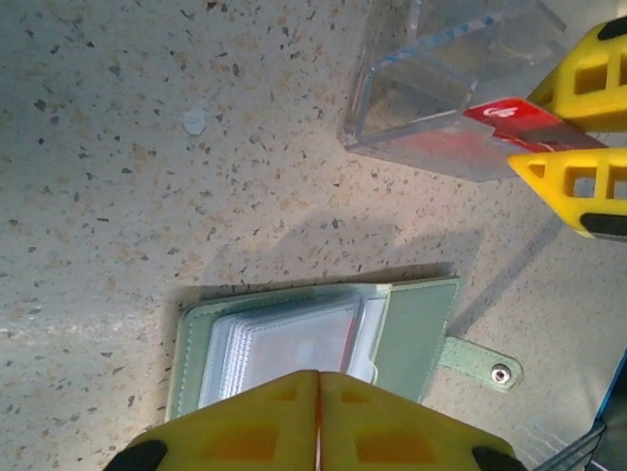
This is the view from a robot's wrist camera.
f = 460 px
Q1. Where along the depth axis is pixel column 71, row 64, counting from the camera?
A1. 11.1 centimetres.

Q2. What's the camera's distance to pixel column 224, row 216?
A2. Close to 15.3 centimetres.

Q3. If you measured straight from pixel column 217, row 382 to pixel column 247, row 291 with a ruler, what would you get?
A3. Just about 3.3 centimetres.

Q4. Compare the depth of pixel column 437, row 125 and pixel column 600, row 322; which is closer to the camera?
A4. It's pixel column 437, row 125.

